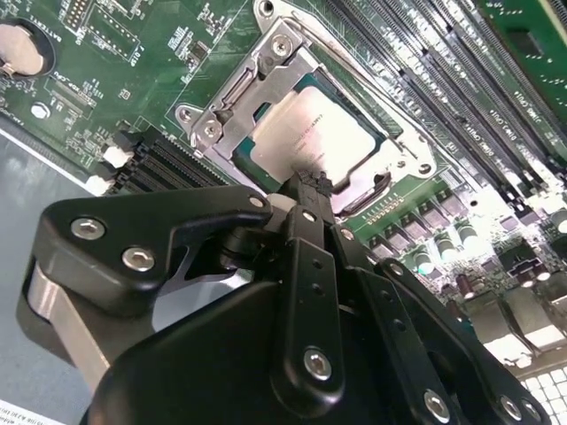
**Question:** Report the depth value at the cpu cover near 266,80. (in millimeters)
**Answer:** 137 mm.

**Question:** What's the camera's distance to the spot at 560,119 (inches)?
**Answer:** 5 in.

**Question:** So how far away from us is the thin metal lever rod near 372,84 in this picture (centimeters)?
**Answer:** 14 cm.

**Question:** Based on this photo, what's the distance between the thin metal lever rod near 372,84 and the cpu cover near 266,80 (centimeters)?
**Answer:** 4 cm.

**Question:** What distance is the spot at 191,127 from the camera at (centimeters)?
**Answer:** 15 cm.

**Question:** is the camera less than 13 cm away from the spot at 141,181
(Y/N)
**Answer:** N.

